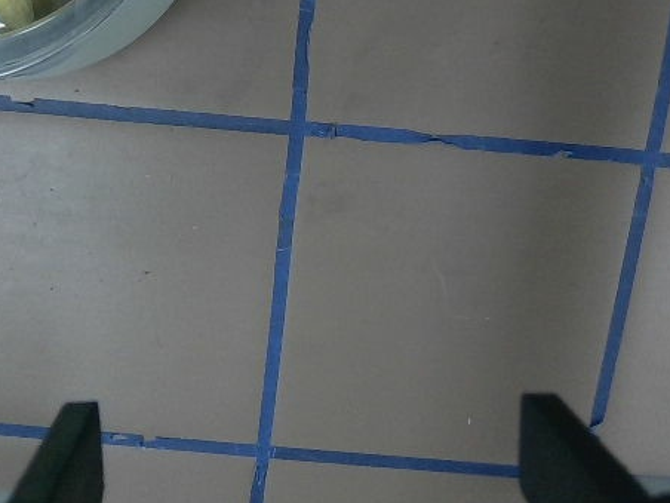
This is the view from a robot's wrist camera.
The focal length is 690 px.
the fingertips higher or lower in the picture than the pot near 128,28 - lower
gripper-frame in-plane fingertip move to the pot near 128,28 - left 8 cm, up 11 cm
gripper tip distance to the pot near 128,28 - 26 cm
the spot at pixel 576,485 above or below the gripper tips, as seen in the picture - below
